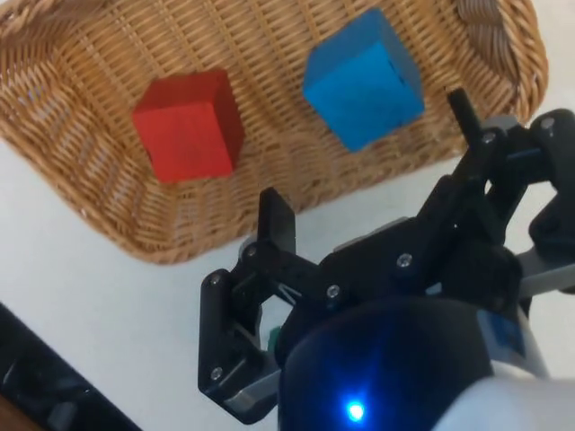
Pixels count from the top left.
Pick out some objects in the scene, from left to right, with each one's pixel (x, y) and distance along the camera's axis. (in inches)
wicker basket: [73, 73]; 14.2 in
red cube: [190, 127]; 12.5 in
blue cube: [364, 83]; 11.3 in

